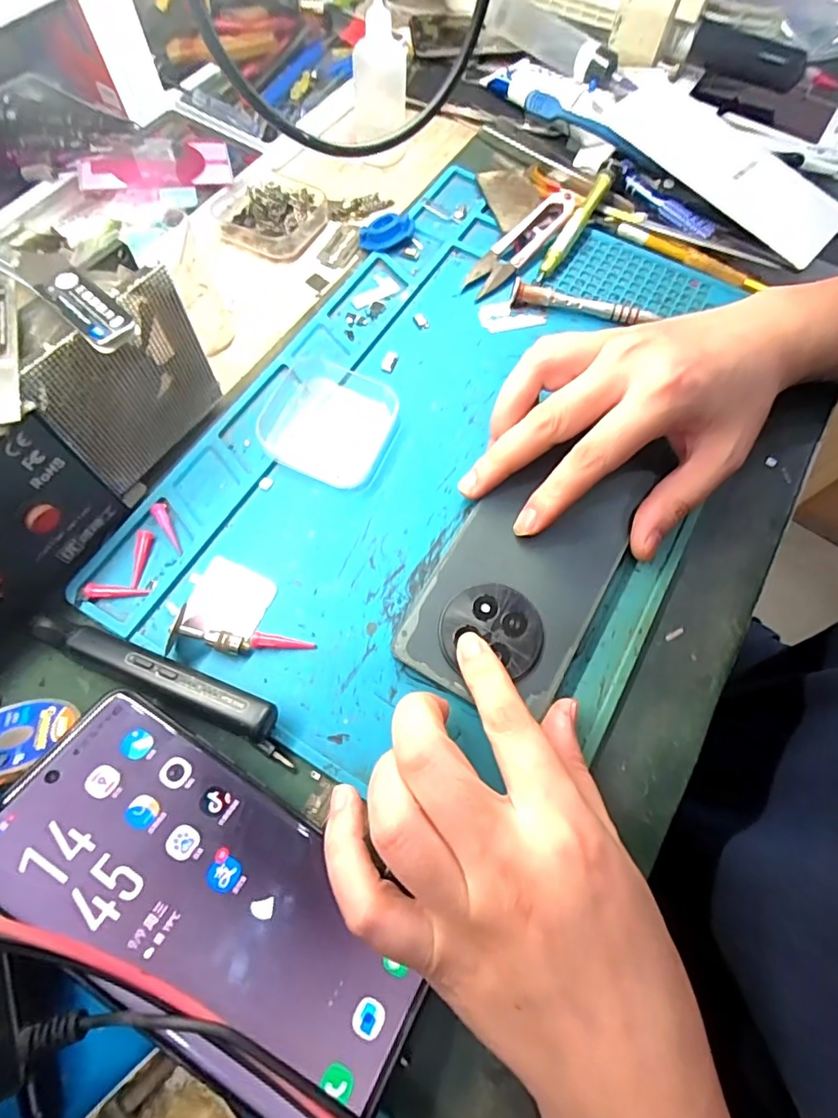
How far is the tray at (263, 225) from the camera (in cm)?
34.0
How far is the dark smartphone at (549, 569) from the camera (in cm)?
25.8
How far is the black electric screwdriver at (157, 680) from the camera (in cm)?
22.9
